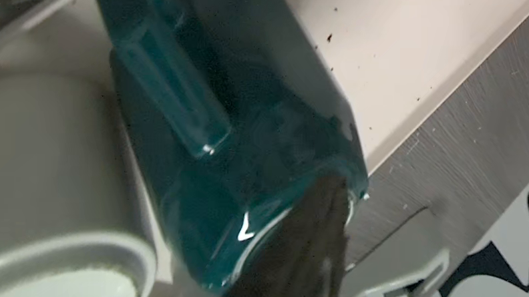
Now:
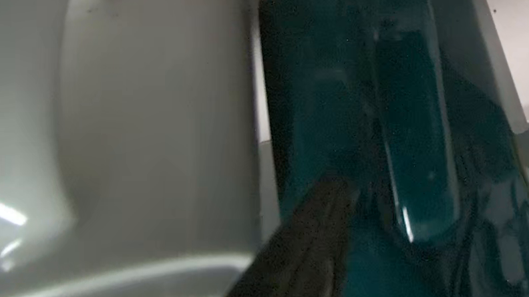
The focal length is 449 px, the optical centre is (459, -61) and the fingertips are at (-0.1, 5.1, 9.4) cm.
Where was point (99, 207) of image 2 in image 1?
out of view
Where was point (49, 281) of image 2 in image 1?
out of view
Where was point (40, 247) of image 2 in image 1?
out of view
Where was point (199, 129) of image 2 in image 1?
[59, 170]
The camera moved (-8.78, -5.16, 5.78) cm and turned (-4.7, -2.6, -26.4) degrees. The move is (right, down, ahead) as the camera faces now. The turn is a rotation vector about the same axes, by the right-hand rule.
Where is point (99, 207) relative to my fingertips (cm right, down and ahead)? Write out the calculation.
Same point in image 1: out of view, so can't triangulate
Depth by eye: about 8.8 cm
Right of the camera: about -7.1 cm
Down from the camera: about 4.9 cm
From the fingertips = (right, down, depth) - fingertips = (-7.1, 4.9, 8.8) - (-0.1, 5.1, 9.4) = (-7.0, -0.2, -0.6) cm
If I closed now, would that point be between the fingertips? no
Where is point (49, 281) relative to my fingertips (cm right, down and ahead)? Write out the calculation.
Same point in image 1: out of view, so can't triangulate
Depth by eye: about 8.1 cm
Right of the camera: about -7.4 cm
Down from the camera: about 5.8 cm
From the fingertips = (right, down, depth) - fingertips = (-7.4, 5.8, 8.1) - (-0.1, 5.1, 9.4) = (-7.3, 0.7, -1.3) cm
If I closed now, would that point be between the fingertips? no
